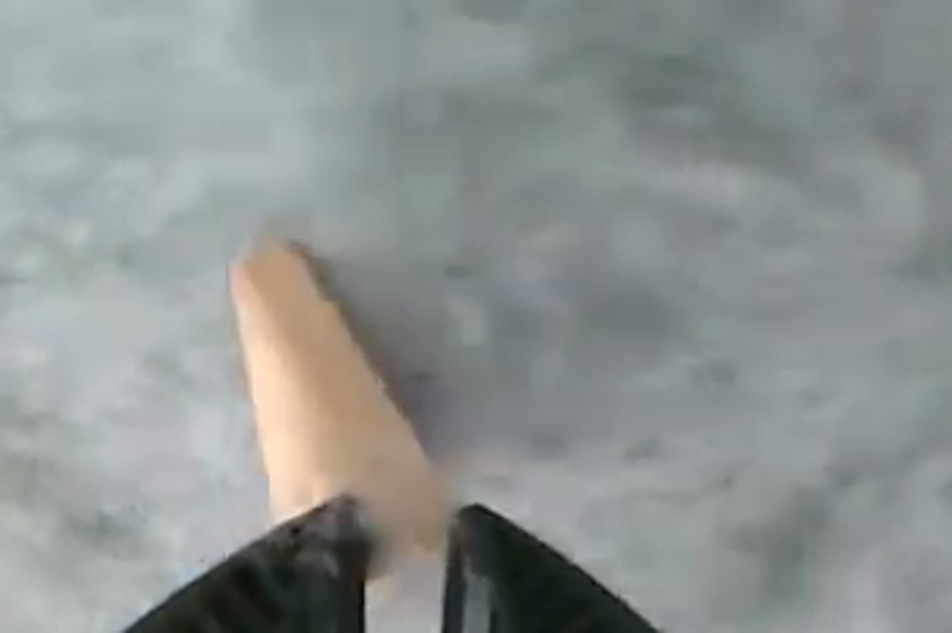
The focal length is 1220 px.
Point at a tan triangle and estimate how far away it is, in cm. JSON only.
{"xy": [330, 433], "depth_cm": 12.6}
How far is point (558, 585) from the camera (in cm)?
11.4
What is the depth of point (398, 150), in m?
0.12
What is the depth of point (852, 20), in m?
0.11
